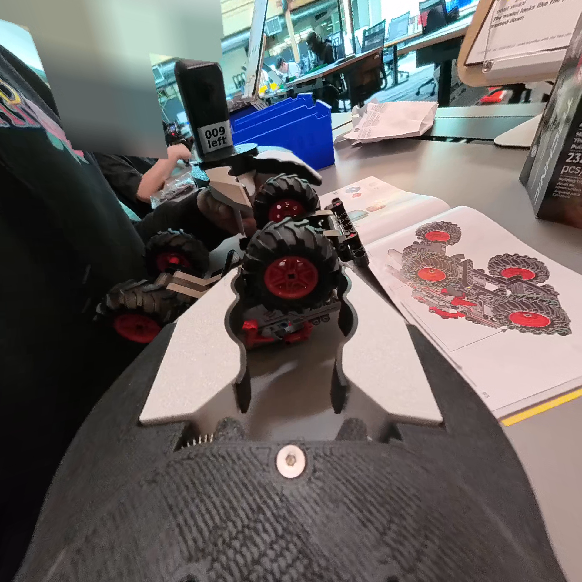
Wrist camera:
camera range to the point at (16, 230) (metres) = 0.174
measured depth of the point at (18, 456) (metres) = 0.145
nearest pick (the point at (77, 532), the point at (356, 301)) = point at (77, 532)
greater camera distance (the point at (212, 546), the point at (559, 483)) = point at (559, 483)
